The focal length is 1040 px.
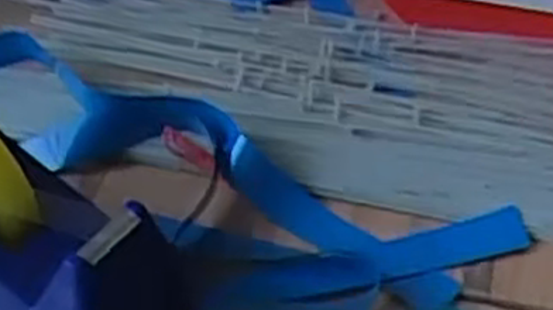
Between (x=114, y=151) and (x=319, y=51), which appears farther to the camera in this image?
(x=319, y=51)

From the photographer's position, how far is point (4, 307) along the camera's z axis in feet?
1.53

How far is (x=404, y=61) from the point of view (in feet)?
2.20

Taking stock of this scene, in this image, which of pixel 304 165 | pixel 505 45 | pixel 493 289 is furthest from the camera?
pixel 505 45

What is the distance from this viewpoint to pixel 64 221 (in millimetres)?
479

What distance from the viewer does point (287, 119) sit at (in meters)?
0.64

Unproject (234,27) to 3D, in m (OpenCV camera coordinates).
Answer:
(-0.028, -0.087, 0.710)

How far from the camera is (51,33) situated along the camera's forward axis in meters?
0.71

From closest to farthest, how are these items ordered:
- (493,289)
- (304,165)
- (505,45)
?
(493,289) → (304,165) → (505,45)

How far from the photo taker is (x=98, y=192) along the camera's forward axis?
0.62 m

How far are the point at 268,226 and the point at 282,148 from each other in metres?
0.06

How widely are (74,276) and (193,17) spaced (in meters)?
0.33

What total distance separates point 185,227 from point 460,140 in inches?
6.70

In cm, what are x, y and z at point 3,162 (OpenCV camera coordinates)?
(-12.3, 0.4, 47.2)

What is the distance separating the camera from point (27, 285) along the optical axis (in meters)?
0.45

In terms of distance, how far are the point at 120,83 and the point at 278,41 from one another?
0.11 m

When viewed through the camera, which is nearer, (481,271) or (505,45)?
(481,271)

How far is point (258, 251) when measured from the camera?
54.9 cm

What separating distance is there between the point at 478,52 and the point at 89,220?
303mm

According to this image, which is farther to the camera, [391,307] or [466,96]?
[466,96]

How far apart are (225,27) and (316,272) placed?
0.23m

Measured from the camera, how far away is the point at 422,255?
0.55m

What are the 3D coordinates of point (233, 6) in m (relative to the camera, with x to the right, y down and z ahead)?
(-0.030, -0.104, 0.731)
